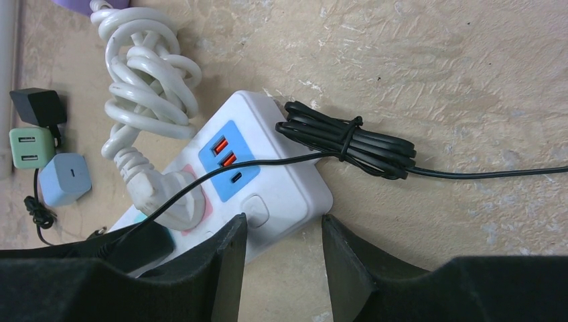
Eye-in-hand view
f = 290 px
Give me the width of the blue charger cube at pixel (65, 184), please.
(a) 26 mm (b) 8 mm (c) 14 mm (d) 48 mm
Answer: (d)
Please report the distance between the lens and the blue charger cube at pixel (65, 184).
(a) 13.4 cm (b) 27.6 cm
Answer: (b)
